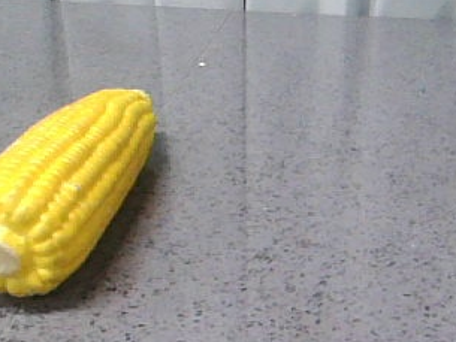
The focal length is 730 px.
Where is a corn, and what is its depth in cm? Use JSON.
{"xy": [30, 214], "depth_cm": 25.7}
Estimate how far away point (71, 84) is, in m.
0.516
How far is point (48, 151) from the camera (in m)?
0.285
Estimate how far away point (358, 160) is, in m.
0.407
